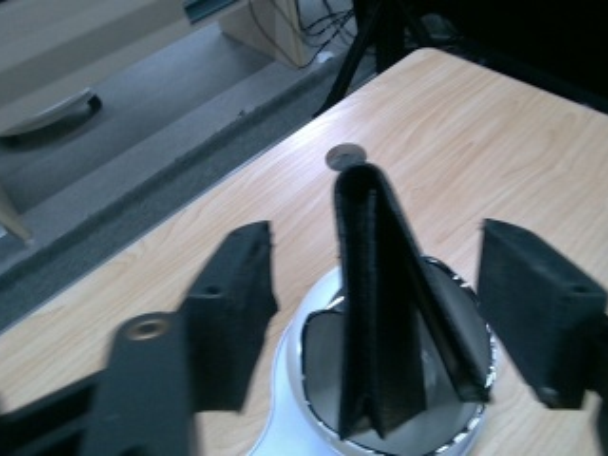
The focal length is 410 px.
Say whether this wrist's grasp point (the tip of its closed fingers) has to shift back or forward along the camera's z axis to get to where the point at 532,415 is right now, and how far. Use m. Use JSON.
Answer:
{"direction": "forward", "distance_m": 0.178}

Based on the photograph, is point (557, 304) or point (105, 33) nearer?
point (557, 304)

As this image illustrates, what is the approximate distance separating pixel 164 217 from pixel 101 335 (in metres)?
0.977

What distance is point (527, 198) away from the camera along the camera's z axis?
0.407 metres

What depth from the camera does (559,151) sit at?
437 mm

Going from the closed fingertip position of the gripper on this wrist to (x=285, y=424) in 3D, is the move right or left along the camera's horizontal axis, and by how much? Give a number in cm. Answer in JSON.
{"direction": "left", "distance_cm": 3.1}

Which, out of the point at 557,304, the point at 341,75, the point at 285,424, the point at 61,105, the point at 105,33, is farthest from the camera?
the point at 61,105

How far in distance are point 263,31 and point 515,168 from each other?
154.4cm

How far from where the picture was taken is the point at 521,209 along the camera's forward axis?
40.0cm

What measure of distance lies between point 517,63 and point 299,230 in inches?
47.28

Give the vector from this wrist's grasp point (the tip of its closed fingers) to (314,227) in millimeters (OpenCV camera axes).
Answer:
(-6, -9, 320)

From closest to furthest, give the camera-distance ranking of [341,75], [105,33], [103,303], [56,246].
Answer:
1. [103,303]
2. [105,33]
3. [56,246]
4. [341,75]

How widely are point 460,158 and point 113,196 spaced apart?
127.7 centimetres

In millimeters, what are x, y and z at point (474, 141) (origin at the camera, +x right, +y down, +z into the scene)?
(199, -101, 469)

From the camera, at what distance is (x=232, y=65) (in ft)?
5.969

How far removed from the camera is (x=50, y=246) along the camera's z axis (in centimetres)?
134.0

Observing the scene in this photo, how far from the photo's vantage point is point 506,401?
300 mm

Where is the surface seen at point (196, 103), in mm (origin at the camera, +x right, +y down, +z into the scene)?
(-426, -498, 1684)

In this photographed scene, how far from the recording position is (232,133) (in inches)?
60.68

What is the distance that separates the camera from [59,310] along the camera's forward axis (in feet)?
1.404

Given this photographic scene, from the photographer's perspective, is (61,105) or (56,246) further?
(61,105)

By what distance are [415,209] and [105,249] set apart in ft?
3.736

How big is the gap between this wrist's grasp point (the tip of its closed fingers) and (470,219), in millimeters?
329

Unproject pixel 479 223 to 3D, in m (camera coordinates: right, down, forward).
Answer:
(0.176, -0.005, 0.400)

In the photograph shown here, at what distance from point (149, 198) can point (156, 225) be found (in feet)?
0.422

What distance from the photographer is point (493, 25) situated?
1238 millimetres

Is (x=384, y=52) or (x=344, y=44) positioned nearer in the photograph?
(x=384, y=52)
